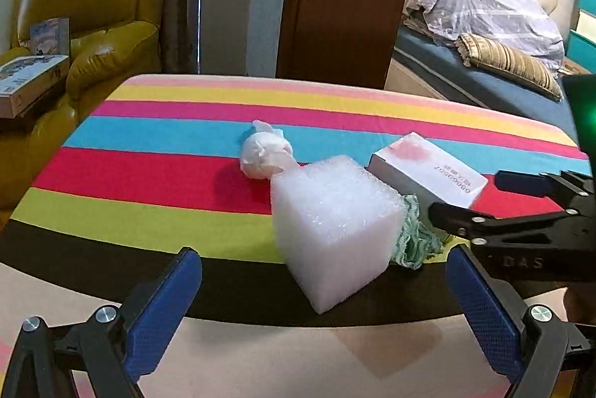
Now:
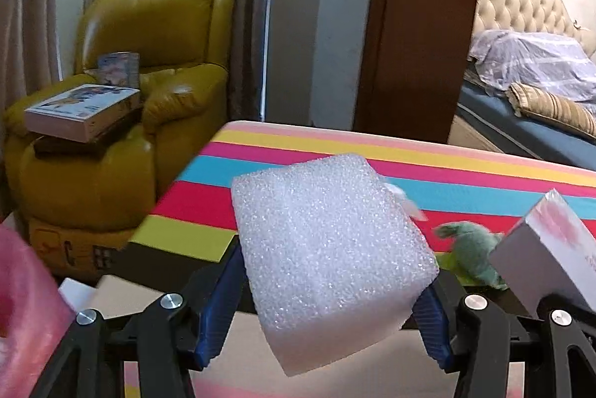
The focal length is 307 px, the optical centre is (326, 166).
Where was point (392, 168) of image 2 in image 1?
[303, 116]
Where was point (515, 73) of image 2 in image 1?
[466, 24]
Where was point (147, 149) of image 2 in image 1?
[72, 116]
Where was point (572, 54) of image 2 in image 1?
[530, 10]
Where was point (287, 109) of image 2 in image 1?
[222, 63]
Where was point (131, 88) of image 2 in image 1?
[61, 55]
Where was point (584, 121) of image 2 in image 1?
[539, 75]
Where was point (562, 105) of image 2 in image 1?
[516, 58]
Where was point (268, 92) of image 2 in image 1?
[203, 47]
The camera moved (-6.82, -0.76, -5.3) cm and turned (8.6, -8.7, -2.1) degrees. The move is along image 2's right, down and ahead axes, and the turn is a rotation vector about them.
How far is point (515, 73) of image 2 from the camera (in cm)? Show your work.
Match in image 1: (466, 24)
Lens distortion: too large to triangulate
Depth by eye ≈ 143.7 cm
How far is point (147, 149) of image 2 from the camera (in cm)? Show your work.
Match in image 1: (72, 116)
Lens distortion: too large to triangulate
Depth by eye ≈ 79.6 cm
